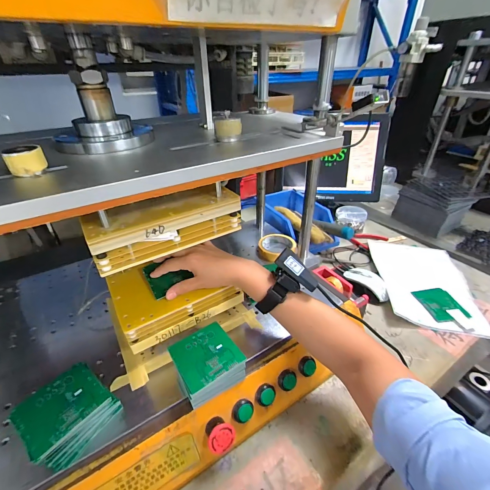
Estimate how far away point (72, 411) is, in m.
0.327
